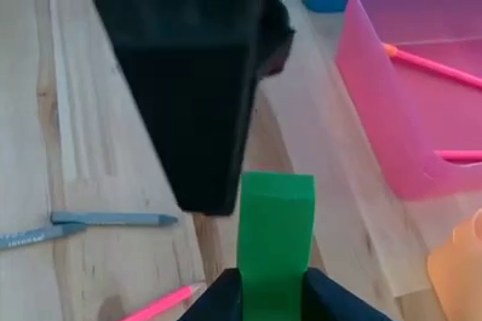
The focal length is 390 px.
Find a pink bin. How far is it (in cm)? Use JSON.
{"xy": [449, 116], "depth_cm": 37.1}
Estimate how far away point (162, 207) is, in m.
0.293
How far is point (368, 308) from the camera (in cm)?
7.9
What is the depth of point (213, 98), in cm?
8.7
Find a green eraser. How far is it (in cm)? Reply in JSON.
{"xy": [276, 194], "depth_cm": 9.6}
